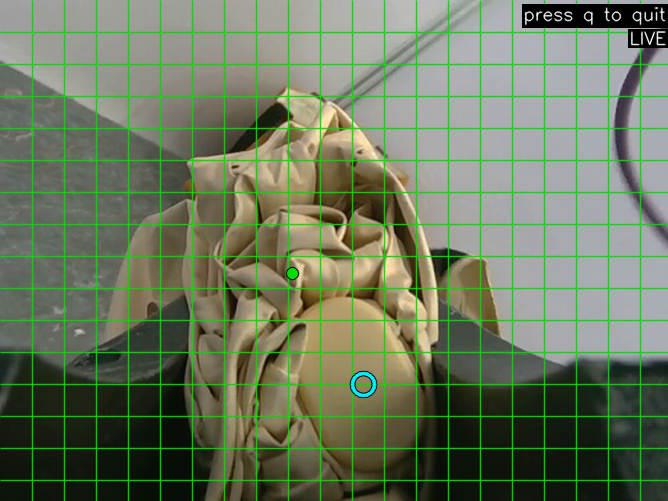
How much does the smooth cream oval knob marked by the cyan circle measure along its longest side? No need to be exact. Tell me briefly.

Around 25 mm long.

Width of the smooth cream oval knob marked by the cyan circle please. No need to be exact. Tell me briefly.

18 mm wide.

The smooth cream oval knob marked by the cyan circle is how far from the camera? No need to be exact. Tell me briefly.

It's roughly 78 mm from the lens.

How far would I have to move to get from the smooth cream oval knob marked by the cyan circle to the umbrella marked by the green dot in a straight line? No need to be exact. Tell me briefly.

approx 20 mm

